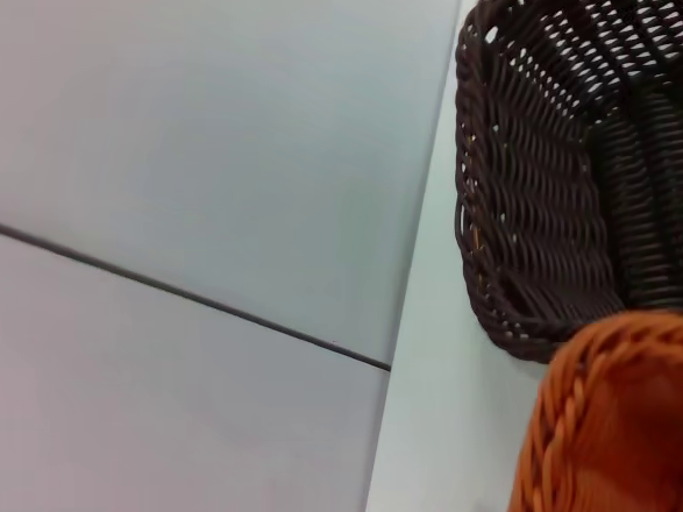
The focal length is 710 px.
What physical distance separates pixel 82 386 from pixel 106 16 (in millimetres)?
164

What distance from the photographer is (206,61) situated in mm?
357

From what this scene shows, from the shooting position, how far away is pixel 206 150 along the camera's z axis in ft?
1.164

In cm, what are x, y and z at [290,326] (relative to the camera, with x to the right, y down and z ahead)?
(-2.9, 4.0, 39.7)

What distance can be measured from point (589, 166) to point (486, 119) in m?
0.078

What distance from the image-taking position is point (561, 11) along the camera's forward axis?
0.373 meters

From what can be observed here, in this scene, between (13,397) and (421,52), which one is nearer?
(13,397)

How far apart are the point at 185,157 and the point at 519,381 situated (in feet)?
0.703

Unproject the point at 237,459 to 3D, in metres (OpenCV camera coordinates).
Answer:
(-0.054, 0.105, 0.368)

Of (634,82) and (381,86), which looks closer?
(634,82)

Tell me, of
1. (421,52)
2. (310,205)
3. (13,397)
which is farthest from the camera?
(421,52)

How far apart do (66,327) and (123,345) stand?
0.093ft

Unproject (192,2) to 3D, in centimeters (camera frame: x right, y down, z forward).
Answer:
(-7.4, -12.6, 35.1)

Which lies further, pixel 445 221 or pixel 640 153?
pixel 445 221

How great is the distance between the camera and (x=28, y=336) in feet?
0.946

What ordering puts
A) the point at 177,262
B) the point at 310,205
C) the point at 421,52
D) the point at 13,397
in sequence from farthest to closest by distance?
the point at 421,52
the point at 310,205
the point at 177,262
the point at 13,397

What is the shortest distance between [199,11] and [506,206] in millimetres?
179

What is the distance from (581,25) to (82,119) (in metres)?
0.254

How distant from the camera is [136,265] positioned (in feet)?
1.063

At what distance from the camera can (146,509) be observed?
1.076ft

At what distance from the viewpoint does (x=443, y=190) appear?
47.1 centimetres

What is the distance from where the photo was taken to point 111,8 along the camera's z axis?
1.045ft

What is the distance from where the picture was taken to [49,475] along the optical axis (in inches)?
11.60
